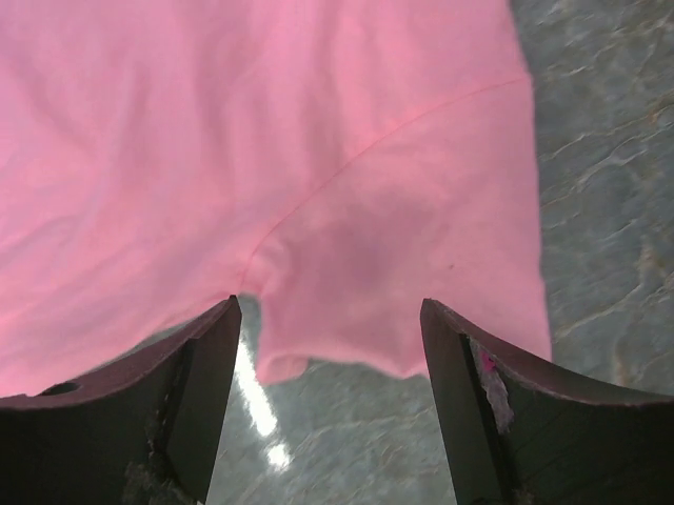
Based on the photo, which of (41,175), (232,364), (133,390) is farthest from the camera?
(41,175)

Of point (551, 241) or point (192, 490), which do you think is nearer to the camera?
point (192, 490)

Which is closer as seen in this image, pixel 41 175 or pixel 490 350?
pixel 490 350

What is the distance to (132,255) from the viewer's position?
0.776 feet

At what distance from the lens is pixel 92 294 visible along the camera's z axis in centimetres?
23.6

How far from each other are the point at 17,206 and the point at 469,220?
0.861 ft

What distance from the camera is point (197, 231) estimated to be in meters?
0.24

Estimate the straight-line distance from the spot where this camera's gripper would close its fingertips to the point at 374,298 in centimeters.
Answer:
9.6

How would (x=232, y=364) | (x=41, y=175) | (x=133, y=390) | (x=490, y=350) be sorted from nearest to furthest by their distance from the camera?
(x=133, y=390)
(x=490, y=350)
(x=232, y=364)
(x=41, y=175)

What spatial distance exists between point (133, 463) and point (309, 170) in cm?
18.4

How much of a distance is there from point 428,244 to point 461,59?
0.353 ft

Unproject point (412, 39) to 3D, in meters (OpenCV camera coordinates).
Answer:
(0.044, -0.122, 0.234)

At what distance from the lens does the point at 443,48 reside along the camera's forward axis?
0.23 m

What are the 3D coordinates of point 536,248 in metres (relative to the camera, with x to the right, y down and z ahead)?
(0.118, -0.003, 0.239)

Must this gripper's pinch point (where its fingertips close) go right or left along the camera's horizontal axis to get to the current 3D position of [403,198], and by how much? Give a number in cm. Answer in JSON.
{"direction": "right", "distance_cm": 4.2}

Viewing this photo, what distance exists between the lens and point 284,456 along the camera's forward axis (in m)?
0.25

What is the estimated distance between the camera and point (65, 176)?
23.6 centimetres

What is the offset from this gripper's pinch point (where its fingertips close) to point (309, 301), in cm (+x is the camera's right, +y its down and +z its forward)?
(-1.3, 0.7, 9.2)

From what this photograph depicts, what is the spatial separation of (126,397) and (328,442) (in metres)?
0.20

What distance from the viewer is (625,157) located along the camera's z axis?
23.7 centimetres

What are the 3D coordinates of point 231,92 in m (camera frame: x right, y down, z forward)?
(-0.059, -0.092, 0.234)

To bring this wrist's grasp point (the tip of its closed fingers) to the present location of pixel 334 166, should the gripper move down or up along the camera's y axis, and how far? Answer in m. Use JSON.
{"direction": "up", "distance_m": 0.070}

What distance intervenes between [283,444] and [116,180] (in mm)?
184

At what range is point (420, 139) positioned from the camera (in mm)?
236

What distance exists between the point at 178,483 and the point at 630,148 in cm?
27.6

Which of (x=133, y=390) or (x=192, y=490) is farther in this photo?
(x=192, y=490)

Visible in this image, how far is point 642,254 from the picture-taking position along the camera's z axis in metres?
0.24
